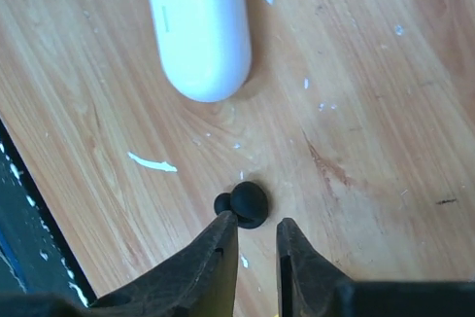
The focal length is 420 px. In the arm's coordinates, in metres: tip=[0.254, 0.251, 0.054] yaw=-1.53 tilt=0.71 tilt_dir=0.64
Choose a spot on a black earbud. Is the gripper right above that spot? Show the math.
Black earbud: pixel (247, 200)
Going straight down, the gripper lands at: (299, 188)
Gap right in the image ≈ -0.022 m
Gap up in the image ≈ -0.007 m
Image right, in the arm's axes = (cos(yaw), sin(yaw)) = (cos(-1.53), sin(-1.53)) = (0.041, -0.999)
Image up, in the arm's axes = (-sin(yaw), cos(yaw)) = (0.999, 0.041)
Move = gap right * image right + gap up * image up = -0.022 * (0.041, -0.999) + (-0.007) * (0.999, 0.041) = (-0.008, 0.022) m
New position = tip + move = (0.254, 0.251) + (-0.008, 0.022) = (0.246, 0.273) m
Length of the move = sqrt((-0.008)^2 + 0.022^2) = 0.023 m
Lined up (within 0.02 m)? 0.023 >= 0.02, so no
